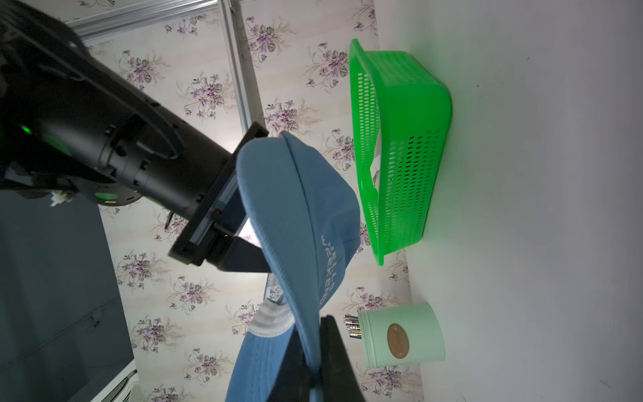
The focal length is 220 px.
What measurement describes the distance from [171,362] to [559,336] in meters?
0.998

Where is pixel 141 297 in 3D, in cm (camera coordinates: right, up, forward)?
(-59.1, -31.2, 75.8)

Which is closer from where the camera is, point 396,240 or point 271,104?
point 396,240

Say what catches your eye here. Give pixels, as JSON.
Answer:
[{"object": "brim", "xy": [278, 208]}]

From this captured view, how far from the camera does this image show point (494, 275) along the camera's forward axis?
25.2 centimetres

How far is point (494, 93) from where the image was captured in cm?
21.0

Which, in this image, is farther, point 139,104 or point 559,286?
point 559,286

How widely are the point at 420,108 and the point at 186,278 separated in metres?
0.799

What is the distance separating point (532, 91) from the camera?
17.2cm

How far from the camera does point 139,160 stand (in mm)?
134

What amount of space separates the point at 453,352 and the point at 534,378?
205 mm

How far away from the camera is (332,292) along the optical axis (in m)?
0.122

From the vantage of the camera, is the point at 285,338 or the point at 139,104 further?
the point at 139,104

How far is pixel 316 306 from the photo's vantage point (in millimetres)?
77

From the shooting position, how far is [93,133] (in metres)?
0.125

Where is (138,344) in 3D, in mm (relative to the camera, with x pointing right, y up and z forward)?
(-616, -470, 774)

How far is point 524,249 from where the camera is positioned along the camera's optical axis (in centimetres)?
20.3

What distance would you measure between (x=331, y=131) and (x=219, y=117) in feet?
1.098
